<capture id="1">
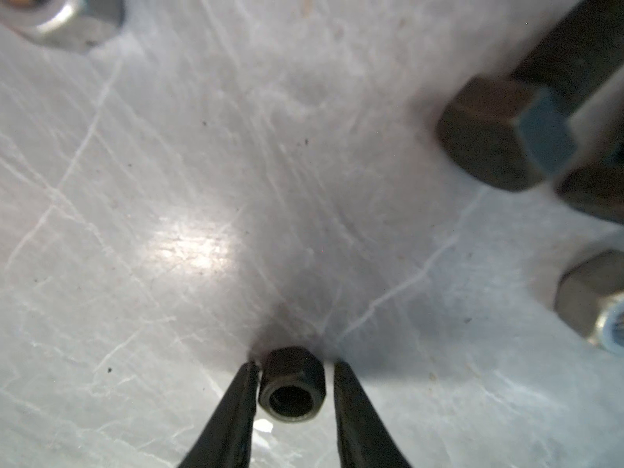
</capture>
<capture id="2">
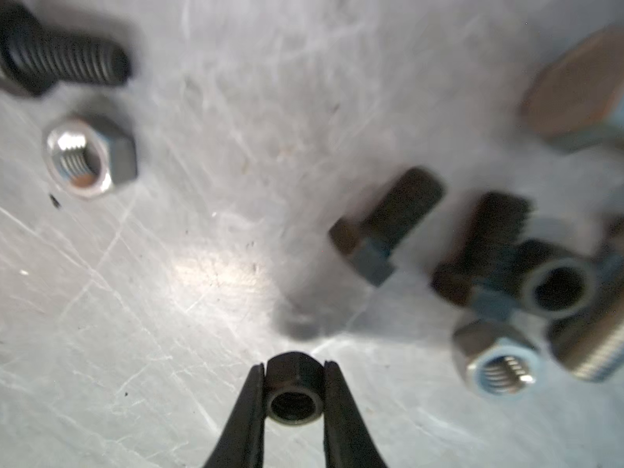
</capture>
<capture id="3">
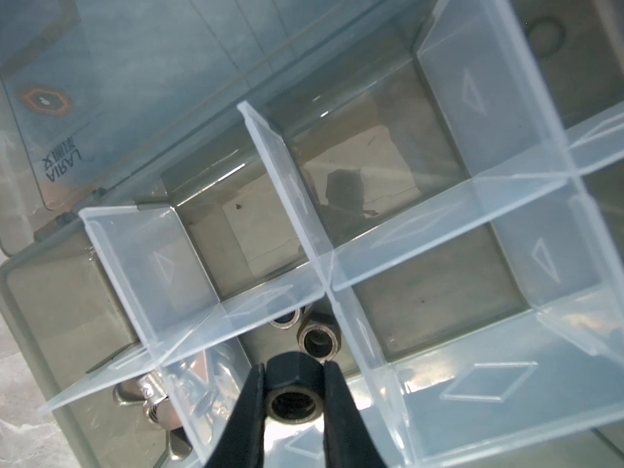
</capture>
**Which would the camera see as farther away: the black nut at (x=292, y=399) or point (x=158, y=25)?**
point (x=158, y=25)

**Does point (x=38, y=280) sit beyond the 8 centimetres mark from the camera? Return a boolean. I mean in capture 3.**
true

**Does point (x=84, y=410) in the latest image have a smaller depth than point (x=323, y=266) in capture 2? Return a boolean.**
false

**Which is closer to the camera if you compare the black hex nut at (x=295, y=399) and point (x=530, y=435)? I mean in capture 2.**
black hex nut at (x=295, y=399)

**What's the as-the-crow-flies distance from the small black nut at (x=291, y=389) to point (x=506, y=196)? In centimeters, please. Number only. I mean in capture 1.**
8.6

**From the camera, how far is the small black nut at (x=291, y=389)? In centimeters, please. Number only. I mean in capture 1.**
9.2

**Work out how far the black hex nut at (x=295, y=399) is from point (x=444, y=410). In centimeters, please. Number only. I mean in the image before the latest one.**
7.1

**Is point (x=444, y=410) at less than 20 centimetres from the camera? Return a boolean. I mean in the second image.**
true

